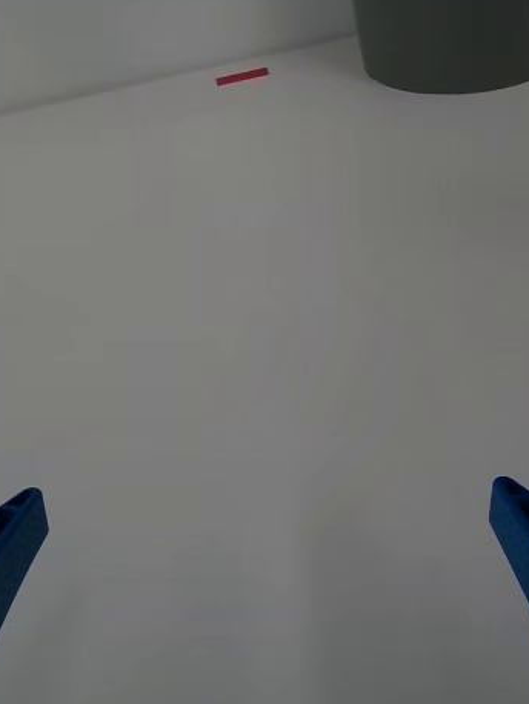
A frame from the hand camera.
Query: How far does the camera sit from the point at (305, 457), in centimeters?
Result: about 21.8 centimeters
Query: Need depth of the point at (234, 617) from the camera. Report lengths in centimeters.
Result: about 18.3 centimeters
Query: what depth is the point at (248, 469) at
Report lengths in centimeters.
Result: about 21.9 centimeters
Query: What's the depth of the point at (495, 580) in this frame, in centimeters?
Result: about 17.4 centimeters
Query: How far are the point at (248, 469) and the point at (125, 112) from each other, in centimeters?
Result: about 38.7 centimeters
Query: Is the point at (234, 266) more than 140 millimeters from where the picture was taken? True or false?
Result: true
